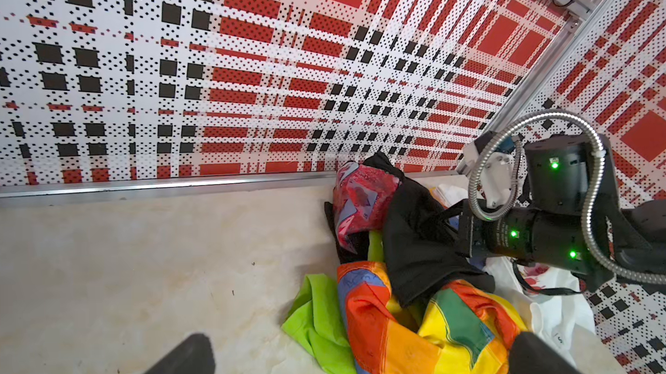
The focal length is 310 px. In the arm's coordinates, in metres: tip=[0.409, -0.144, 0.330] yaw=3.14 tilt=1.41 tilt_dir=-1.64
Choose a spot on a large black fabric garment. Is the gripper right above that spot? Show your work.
Large black fabric garment: pixel (423, 262)
Where the gripper would land: below the picture
Error right in the picture ≈ 0.165 m
Error up in the picture ≈ 0.210 m
Picture right, in the arm's axes = (cos(yaw), sin(yaw)) = (cos(3.14), sin(3.14)) = (-1.000, 0.002)
Picture up, in the arm's axes = (-sin(yaw), cos(yaw)) = (-0.002, -1.000)
Move = error right * picture right + error up * picture up = 0.165 * (-1.000, 0.002) + 0.210 * (-0.002, -1.000) = (-0.165, -0.210) m
New position = tip + move = (0.409, -0.144) + (-0.165, -0.210) = (0.244, -0.354) m
Length of the move = sqrt((-0.165)^2 + (-0.210)^2) = 0.267 m
Lined up (within 0.02 m)? 0.267 >= 0.02, so no
